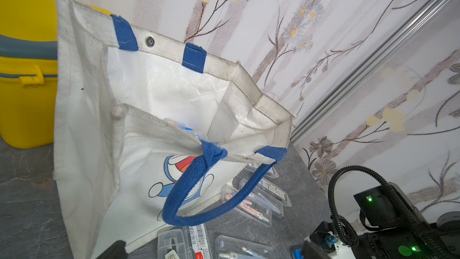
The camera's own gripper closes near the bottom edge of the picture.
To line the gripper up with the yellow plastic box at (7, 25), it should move 0.220m left and 0.114m up.
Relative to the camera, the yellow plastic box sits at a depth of 0.186m.
